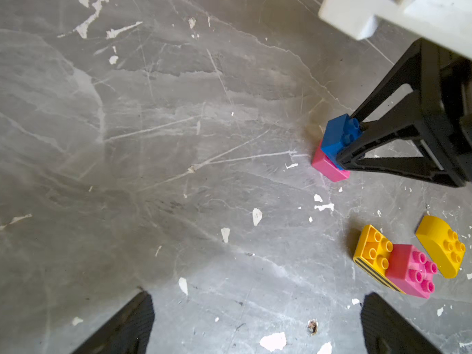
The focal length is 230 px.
[request] Is the pink brick at column 412, row 271 small enough across to fit a 20 mm opening? True or false?
[reply] false
[request] Estimate the camera's range to the pink brick at column 412, row 271. Measure in mm.
[reply] 193
